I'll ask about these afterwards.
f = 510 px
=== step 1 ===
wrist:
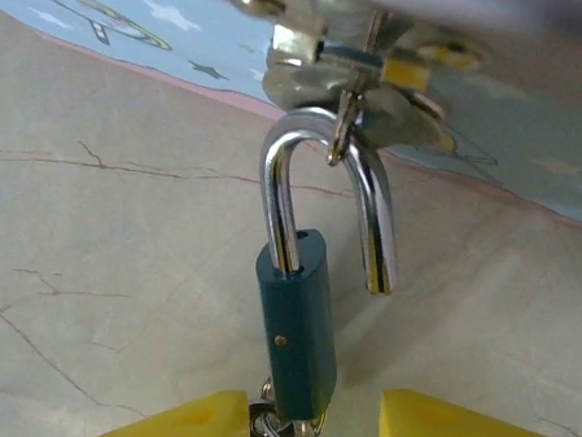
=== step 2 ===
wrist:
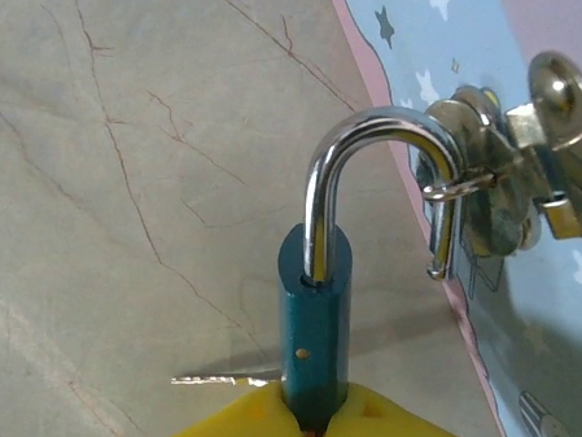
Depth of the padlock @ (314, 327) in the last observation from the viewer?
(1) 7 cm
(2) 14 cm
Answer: (1) 7 cm
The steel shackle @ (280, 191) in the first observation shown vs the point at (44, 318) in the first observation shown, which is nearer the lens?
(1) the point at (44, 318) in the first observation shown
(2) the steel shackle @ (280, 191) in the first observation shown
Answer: (2) the steel shackle @ (280, 191) in the first observation shown
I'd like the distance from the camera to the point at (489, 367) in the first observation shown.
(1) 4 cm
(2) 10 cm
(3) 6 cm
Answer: (2) 10 cm
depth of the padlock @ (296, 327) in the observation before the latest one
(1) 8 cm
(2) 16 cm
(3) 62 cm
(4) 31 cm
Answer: (1) 8 cm
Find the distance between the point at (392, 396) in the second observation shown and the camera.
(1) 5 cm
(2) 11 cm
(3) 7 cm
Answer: (2) 11 cm
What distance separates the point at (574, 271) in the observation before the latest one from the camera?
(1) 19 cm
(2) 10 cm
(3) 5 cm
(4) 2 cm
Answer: (2) 10 cm
